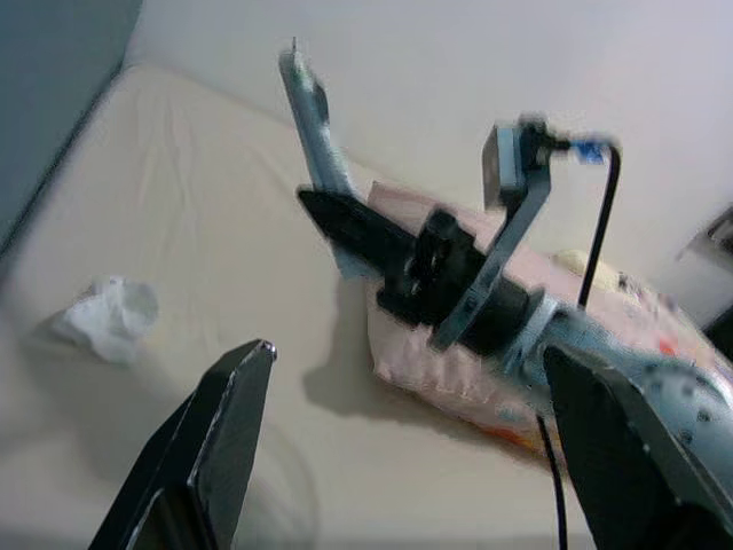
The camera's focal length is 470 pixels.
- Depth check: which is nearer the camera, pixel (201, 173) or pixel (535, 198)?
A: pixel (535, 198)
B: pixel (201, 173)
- A
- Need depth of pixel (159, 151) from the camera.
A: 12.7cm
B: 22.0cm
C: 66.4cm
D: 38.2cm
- C
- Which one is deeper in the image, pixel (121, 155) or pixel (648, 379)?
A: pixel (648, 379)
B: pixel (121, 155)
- B
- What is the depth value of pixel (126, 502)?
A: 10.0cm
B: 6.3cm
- B
